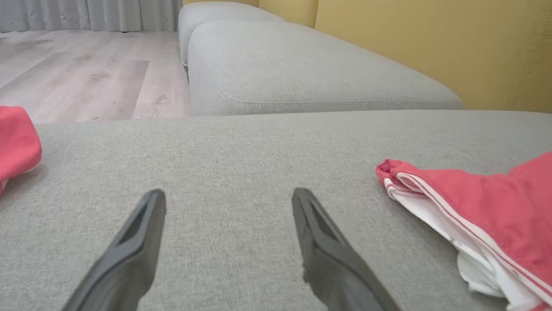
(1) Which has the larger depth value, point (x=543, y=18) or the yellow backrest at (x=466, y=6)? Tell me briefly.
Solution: That would be the yellow backrest at (x=466, y=6).
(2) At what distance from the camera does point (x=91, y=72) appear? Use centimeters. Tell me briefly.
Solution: I'd estimate 186.6 centimetres.
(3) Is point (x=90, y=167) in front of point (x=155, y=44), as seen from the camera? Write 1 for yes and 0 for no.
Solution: 1
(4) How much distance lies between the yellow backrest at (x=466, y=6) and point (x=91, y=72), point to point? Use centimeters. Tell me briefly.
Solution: 188.2 centimetres
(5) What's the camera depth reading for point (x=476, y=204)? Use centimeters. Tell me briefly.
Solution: It's roughly 24.4 centimetres from the lens.
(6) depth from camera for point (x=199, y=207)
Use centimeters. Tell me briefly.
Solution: Its depth is about 24.0 centimetres.
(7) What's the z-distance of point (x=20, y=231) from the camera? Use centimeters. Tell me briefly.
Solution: It's roughly 19.7 centimetres from the lens.
